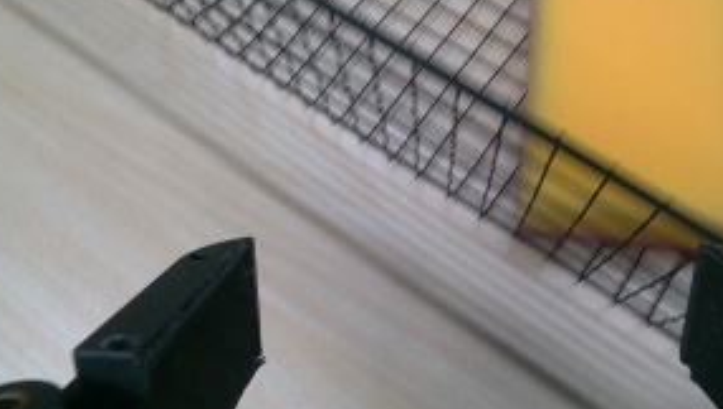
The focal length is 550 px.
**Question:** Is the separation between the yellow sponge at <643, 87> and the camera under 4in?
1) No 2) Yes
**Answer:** 1

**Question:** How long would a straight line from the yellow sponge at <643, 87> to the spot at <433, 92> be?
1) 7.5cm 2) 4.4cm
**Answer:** 1

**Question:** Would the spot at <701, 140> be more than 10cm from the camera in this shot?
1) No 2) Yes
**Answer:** 2

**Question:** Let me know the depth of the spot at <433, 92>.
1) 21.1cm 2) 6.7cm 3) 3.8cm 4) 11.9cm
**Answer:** 1

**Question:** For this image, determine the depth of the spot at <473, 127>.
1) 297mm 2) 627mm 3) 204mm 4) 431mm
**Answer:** 3

